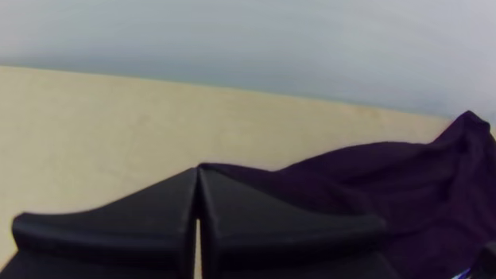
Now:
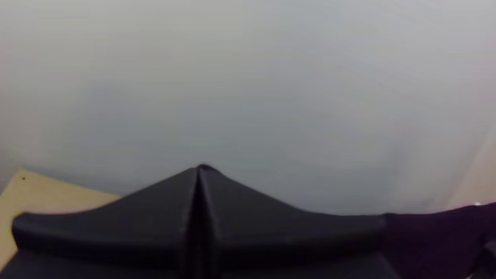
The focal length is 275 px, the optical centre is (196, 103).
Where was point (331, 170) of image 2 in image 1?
[423, 28]
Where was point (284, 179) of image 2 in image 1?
[359, 34]
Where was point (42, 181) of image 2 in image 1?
[5, 73]
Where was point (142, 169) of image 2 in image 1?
[130, 25]
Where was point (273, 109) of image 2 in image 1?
out of view
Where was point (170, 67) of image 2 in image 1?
out of view
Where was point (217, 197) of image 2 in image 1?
on the gripper
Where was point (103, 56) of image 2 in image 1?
out of view
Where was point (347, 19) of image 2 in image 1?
out of view
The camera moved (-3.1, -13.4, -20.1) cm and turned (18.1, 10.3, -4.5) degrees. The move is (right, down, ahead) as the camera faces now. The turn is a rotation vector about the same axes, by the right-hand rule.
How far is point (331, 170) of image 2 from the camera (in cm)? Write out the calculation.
Same point in image 1: (423, 28)
Lens distortion: too large to triangulate
Depth by eye ≈ 55.4 cm
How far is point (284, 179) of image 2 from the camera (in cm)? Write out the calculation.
Same point in image 1: (359, 34)
Lens distortion: too large to triangulate
Depth by eye ≈ 55.3 cm
